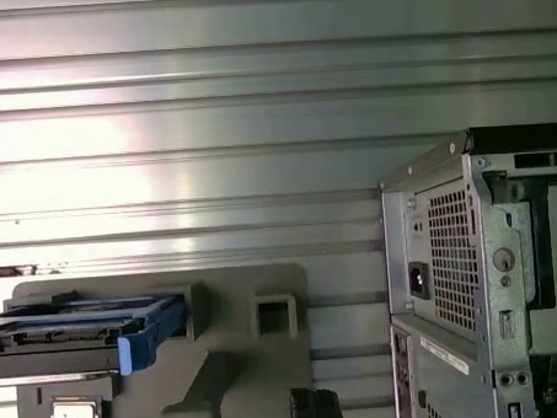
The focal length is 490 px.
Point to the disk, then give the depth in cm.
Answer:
(49, 341), 21.5 cm

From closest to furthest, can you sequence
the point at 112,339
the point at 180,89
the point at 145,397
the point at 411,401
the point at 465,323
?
1. the point at 112,339
2. the point at 465,323
3. the point at 411,401
4. the point at 145,397
5. the point at 180,89

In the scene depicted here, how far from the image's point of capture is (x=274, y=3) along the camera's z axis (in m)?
0.387

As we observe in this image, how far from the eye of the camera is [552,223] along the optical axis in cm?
21.6

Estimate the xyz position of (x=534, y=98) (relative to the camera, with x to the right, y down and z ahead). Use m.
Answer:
(0.204, -0.088, 0.386)

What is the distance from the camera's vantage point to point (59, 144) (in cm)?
37.7

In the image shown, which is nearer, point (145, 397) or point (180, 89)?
point (145, 397)

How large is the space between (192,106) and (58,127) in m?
0.105

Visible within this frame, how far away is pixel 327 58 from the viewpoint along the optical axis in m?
0.385

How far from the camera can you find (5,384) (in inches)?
8.46

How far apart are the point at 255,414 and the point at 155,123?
23.4 cm

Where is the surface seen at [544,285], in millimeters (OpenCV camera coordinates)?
(112, 33, 202)

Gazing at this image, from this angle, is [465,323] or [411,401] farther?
[411,401]

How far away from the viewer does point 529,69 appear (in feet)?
1.271

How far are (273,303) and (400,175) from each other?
124mm

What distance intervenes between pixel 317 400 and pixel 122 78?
12.35 inches

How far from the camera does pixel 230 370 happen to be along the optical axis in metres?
0.360

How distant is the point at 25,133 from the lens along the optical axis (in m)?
0.377
